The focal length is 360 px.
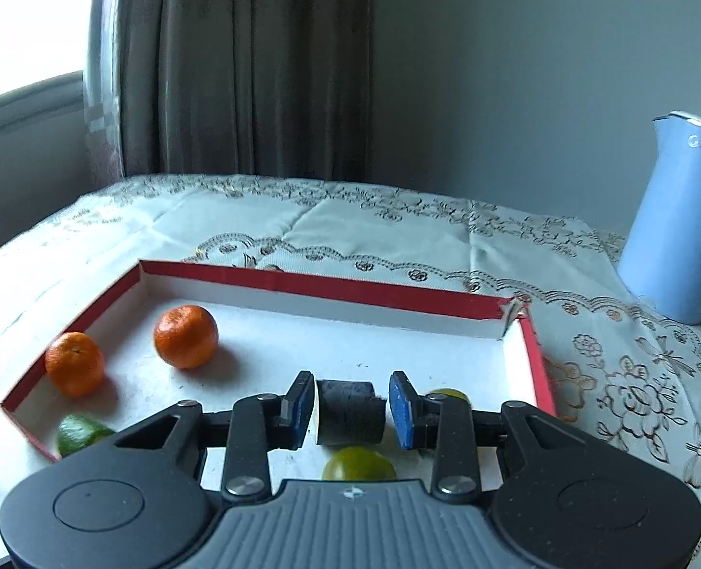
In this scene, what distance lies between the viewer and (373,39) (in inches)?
41.27

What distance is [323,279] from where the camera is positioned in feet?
0.869

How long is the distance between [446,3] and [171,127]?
0.897 m

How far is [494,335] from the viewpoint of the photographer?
10.01 inches

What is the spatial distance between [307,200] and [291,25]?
713 mm

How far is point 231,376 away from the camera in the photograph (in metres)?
0.221

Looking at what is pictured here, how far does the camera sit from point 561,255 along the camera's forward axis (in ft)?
1.303

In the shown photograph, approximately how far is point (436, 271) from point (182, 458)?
1.034 feet

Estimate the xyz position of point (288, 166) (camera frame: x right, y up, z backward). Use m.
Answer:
(-0.184, 0.351, -1.019)

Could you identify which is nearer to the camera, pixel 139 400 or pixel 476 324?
pixel 139 400

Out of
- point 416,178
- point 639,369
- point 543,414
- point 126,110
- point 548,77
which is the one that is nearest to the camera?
point 543,414

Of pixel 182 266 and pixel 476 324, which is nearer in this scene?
pixel 476 324

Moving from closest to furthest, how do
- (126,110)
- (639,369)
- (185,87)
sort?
(639,369), (126,110), (185,87)

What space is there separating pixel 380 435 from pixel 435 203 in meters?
0.415

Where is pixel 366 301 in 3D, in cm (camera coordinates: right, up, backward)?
(1.2, -1.2, -26.4)

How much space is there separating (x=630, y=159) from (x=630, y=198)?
4.41 inches

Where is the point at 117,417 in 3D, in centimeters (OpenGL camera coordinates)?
(-14.8, -8.3, -18.2)

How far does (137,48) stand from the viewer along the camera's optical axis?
1.811 feet

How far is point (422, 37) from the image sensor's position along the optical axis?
949mm

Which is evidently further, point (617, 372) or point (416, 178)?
point (416, 178)

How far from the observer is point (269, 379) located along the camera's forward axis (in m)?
0.222

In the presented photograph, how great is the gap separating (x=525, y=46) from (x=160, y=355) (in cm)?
113.0

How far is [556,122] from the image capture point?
834 mm
